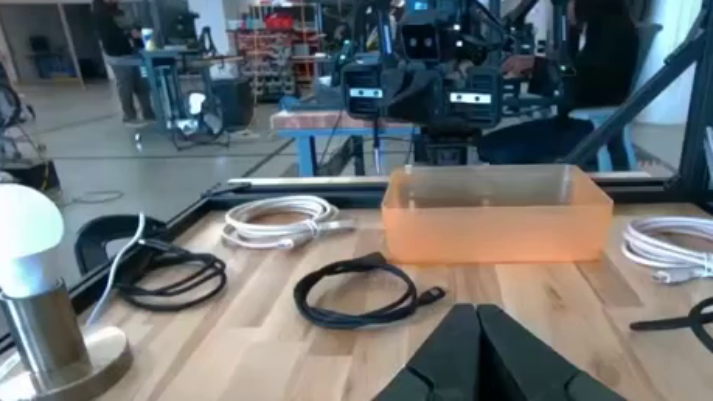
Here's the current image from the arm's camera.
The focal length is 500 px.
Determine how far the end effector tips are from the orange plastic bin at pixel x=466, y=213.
The fingertips are 41.6 centimeters from the orange plastic bin at pixel x=466, y=213.
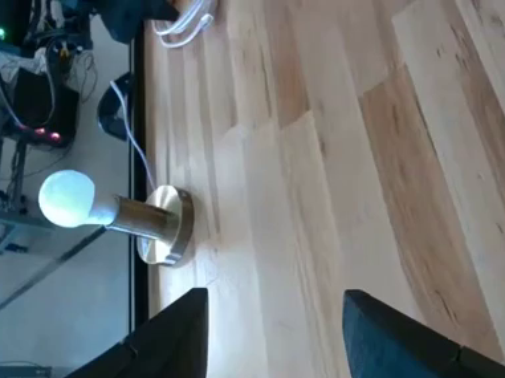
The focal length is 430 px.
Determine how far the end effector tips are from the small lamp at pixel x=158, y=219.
The fingertips are 39.7 centimeters from the small lamp at pixel x=158, y=219.
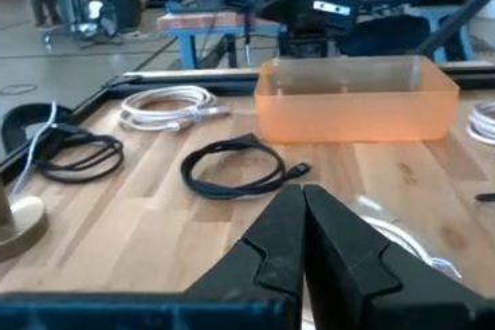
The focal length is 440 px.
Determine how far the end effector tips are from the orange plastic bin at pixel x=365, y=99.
The fingertips are 42.7 centimeters from the orange plastic bin at pixel x=365, y=99.
